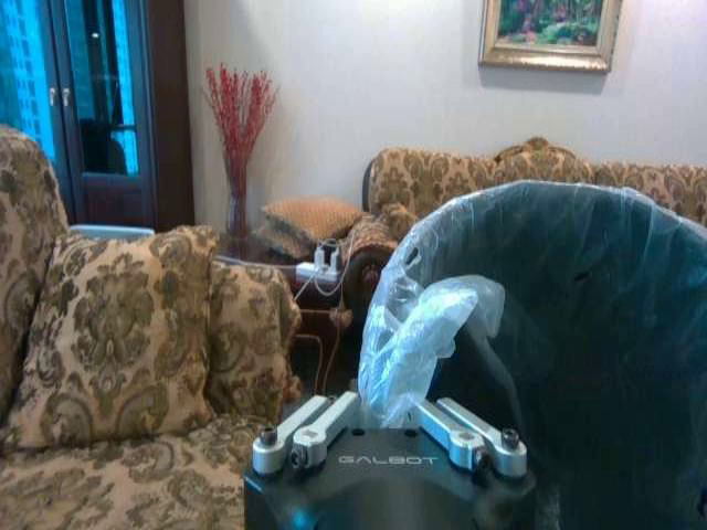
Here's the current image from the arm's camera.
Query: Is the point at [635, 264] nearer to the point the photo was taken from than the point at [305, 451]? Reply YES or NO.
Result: NO
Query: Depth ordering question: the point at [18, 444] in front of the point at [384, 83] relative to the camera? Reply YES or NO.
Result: YES
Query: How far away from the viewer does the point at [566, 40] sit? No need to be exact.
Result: The point at [566, 40] has a depth from the camera of 2.1 meters.
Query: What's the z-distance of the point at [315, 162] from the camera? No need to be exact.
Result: In camera coordinates, the point at [315, 162] has a depth of 2.2 meters.
